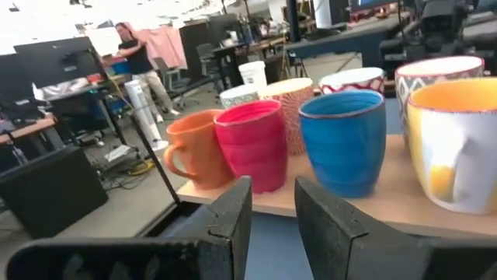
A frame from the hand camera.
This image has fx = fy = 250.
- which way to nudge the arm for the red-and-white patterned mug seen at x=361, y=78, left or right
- Right, I think.
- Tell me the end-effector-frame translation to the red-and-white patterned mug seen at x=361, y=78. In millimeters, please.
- You'd move 129 mm to the right, 24 mm up and 229 mm forward.
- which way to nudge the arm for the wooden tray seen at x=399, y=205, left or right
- Right, I think.
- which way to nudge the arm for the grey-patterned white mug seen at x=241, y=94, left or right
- Left, I think.
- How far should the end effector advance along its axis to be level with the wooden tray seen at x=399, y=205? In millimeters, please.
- Around 120 mm to go.
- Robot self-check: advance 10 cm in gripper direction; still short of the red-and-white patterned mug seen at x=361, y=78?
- yes
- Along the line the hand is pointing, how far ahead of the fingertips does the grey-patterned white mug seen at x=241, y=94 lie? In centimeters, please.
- That'd be 31.9 cm.
